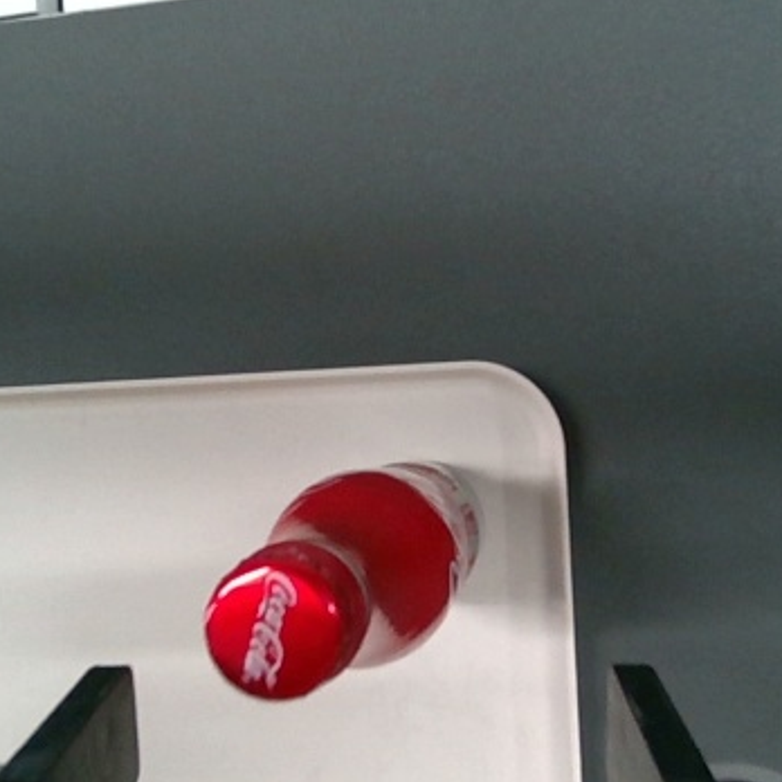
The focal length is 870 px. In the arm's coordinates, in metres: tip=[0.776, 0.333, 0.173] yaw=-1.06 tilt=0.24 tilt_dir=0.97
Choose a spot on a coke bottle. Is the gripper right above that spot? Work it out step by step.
Coke bottle: at (344, 578)
Where the gripper would land: (396, 639)
Offset right in the picture ≈ -0.004 m
Offset up in the picture ≈ 0.019 m
Picture right, in the arm's axes = (cos(yaw), sin(yaw)) = (cos(-1.06), sin(-1.06)) = (0.489, -0.872)
Picture up, in the arm's axes = (-sin(yaw), cos(yaw)) = (0.872, 0.489)
Move = offset right × picture right + offset up × picture up = -0.004 × (0.489, -0.872) + 0.019 × (0.872, 0.489) = (0.015, 0.013) m
New position = tip + move = (0.776, 0.333) + (0.015, 0.013) = (0.791, 0.346) m
Length of the move = √(0.015² + 0.013²) = 0.01985 m
Lined up (within 0.02 m)? 0.01985 < 0.02, so yes
